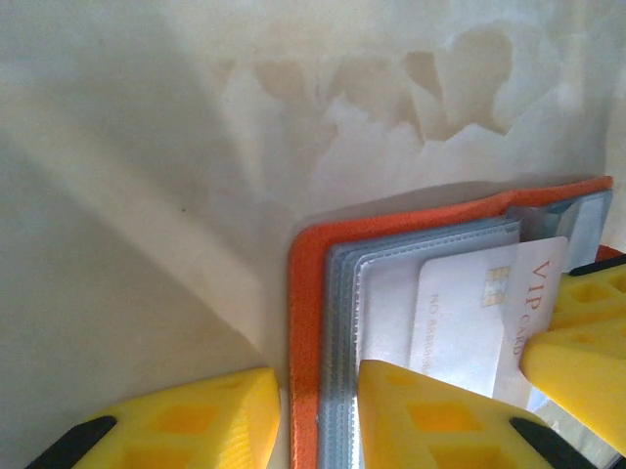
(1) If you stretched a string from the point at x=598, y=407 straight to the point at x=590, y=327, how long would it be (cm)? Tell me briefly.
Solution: My estimate is 2.2 centimetres.
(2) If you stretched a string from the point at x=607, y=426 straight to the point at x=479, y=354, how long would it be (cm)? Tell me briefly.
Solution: My estimate is 3.8 centimetres.
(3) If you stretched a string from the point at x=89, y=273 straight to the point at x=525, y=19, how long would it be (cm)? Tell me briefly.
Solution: My estimate is 11.7 centimetres.
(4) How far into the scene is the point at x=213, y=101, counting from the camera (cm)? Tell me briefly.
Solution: It's roughly 6.3 centimetres from the lens.
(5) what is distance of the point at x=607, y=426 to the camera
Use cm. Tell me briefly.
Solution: Roughly 10.5 centimetres.
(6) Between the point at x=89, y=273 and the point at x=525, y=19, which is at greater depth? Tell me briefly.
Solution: The farther one is the point at x=525, y=19.
